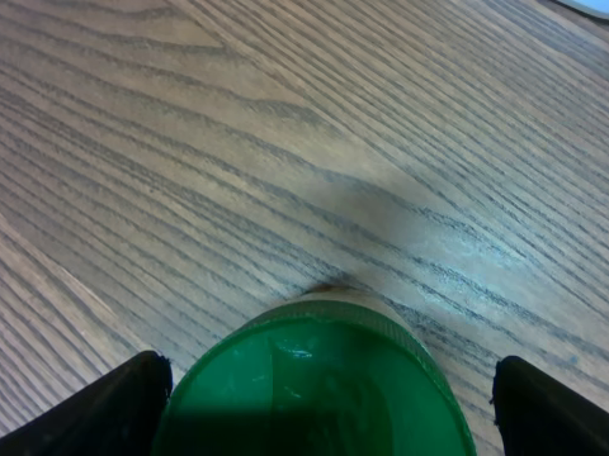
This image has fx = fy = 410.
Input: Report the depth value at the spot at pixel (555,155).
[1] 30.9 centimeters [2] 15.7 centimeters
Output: 2
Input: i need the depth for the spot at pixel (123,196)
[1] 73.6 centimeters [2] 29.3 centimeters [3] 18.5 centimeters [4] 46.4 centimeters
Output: 3
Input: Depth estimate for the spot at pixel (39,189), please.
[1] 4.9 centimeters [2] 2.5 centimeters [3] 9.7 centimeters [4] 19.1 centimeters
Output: 4
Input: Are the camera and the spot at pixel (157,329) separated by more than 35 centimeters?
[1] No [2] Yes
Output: 1
